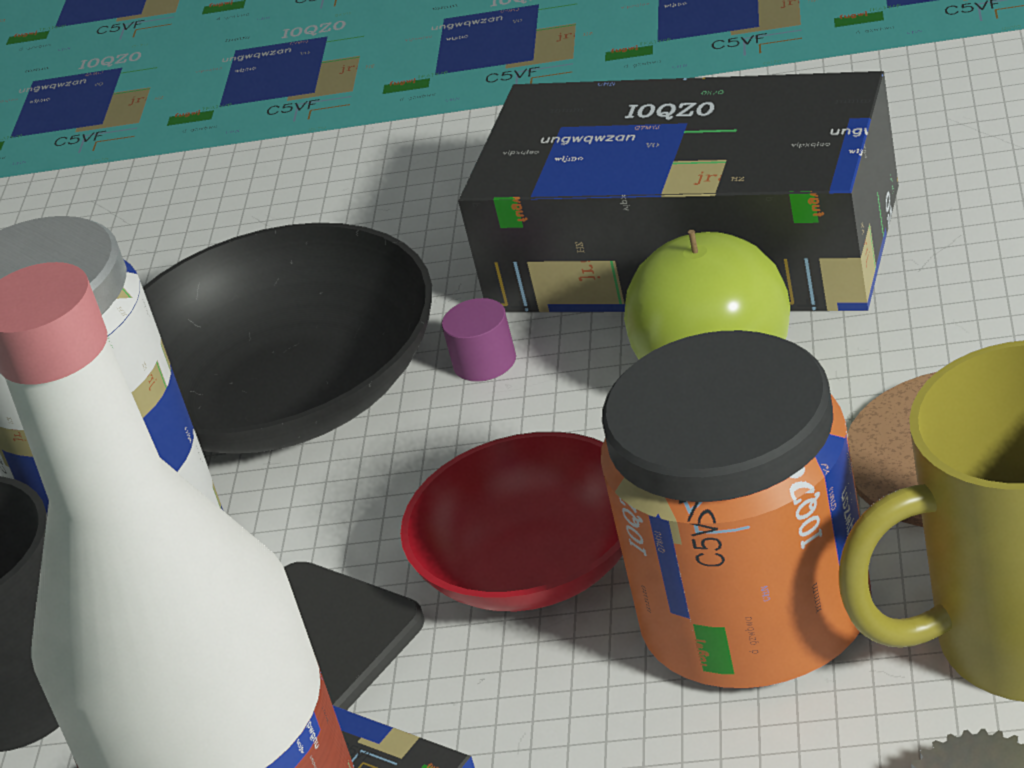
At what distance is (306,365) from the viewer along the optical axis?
1099mm

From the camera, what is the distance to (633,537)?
0.863 meters

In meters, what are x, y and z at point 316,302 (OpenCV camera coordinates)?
(-0.090, -0.037, 1.125)

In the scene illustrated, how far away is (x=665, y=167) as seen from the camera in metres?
1.057

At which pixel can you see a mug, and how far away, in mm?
(959, 522), 820 mm

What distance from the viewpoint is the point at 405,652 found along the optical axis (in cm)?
94.3

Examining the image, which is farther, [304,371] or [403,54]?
[403,54]

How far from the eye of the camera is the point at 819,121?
3.481 ft

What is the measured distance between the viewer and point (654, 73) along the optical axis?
2.678 meters

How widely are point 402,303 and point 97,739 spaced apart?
1.438ft

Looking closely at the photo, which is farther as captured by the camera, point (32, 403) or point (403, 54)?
point (403, 54)

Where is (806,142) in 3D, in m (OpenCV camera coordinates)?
(0.126, -0.104, 1.050)

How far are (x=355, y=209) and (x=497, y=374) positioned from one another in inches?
6.72

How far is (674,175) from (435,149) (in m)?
0.211

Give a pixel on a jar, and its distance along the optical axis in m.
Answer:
[732, 506], 0.835 m

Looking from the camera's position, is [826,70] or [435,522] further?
[826,70]

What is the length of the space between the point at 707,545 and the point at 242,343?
346 mm

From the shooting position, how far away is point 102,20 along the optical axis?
10.001ft

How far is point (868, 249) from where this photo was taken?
3.449 feet
